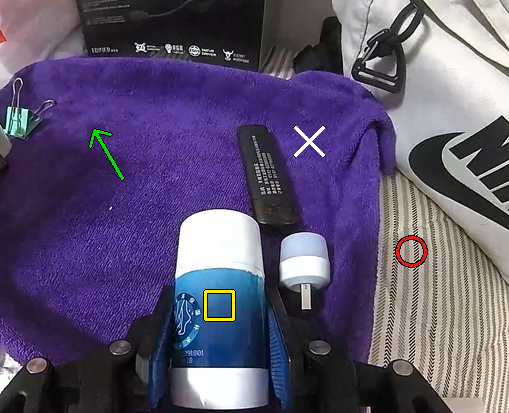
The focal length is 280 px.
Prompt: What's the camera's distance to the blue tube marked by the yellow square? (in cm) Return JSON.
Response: {"estimate_cm": 8.7}

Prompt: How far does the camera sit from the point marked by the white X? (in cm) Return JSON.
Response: {"estimate_cm": 18.3}

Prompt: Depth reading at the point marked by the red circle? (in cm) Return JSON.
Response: {"estimate_cm": 15.6}

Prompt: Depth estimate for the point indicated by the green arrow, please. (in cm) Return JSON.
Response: {"estimate_cm": 18.4}

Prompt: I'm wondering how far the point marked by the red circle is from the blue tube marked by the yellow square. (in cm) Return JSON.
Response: {"estimate_cm": 13.0}

